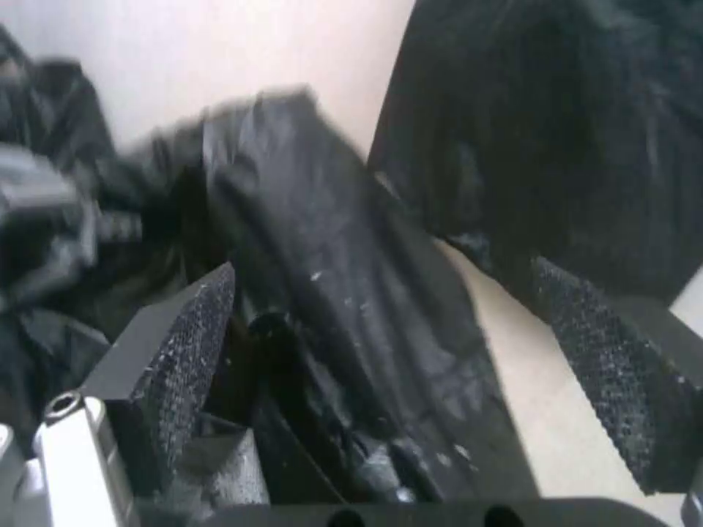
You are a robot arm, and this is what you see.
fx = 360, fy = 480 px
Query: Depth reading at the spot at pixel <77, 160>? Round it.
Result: Approximately 60 cm.
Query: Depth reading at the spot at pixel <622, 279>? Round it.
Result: Approximately 32 cm.
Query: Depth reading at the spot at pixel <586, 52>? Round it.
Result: Approximately 28 cm.
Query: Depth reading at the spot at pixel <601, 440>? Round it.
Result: Approximately 38 cm.
